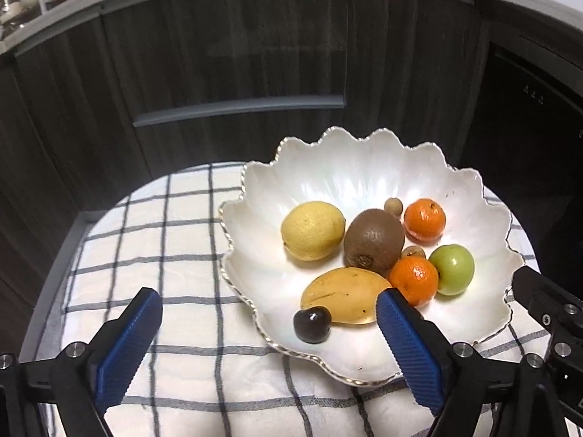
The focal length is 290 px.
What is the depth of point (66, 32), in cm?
50.4
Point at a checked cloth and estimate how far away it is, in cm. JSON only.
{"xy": [221, 418], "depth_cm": 18.4}
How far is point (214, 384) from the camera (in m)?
0.21
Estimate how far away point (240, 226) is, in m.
0.26
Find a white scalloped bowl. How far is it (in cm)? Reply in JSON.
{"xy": [346, 171], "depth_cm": 33.9}
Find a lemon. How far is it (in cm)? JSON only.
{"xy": [312, 230], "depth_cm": 24.7}
